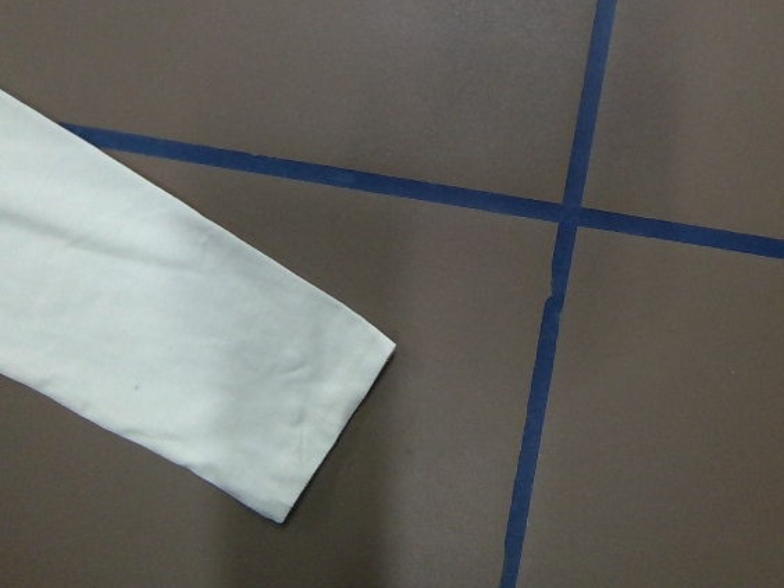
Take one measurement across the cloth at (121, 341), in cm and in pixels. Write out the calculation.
Real size: about 12.6 cm
Edge pixels: (77, 411), (200, 216)
Size in the image = sqrt((200 - 77)^2 + (411 - 216)^2) = 231 px
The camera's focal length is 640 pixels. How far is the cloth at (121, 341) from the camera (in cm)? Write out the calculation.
Distance = focal length * real size / size in the image = 640 * 12.6 / 231 = 34.9 cm
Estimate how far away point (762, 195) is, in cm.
33.6
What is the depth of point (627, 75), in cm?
33.6
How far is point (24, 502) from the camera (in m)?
0.349
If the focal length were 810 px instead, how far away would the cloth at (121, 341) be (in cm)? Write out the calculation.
Distance = focal length * real size / size in the image = 810 * 12.6 / 231 = 44.2 cm
